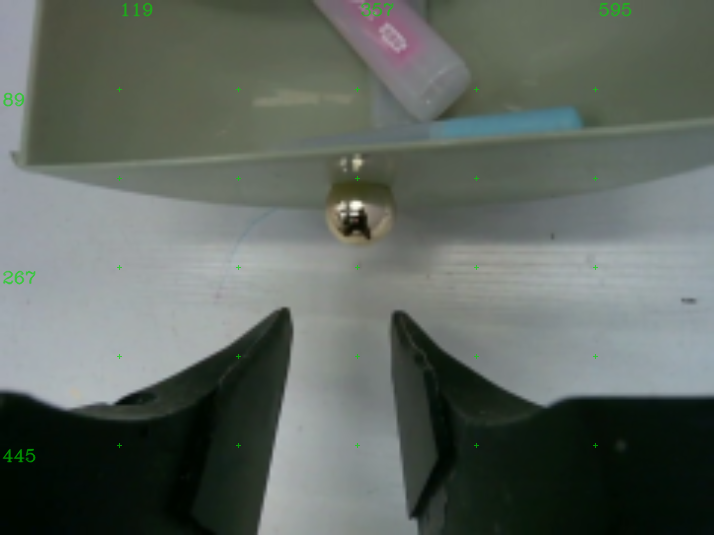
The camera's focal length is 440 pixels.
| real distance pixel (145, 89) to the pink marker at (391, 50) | 97 millimeters |
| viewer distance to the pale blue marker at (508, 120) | 127 millimeters |
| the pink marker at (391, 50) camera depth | 148 millimeters |
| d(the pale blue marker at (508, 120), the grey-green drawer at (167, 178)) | 106 millimeters |
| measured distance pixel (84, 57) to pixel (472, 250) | 163 millimeters |
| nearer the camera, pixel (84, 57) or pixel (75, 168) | pixel (75, 168) |
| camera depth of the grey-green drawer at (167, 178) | 138 millimeters |
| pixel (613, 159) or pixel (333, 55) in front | pixel (613, 159) |
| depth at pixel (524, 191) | 141 millimeters |
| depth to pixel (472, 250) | 184 millimeters |
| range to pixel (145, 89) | 170 millimeters |
